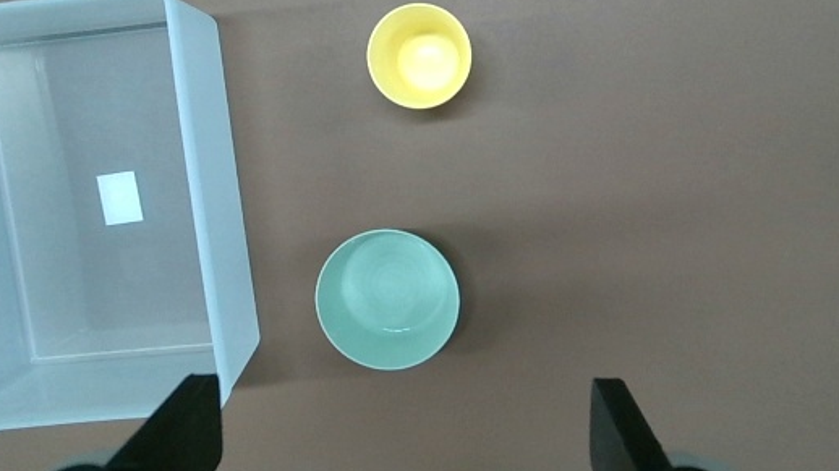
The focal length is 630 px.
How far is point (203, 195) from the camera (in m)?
0.471
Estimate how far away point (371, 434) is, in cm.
57.7
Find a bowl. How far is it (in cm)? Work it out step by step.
Position in the image: (387, 298)
Endpoints: (387, 230), (387, 369)
Apparent size = 369 - 230 = 139 px
Actual size ~ 11.7 cm
Depth = focal length * actual size / apparent size = 630 * 11.7 / 139 = 53.0 cm
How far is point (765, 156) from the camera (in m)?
0.535
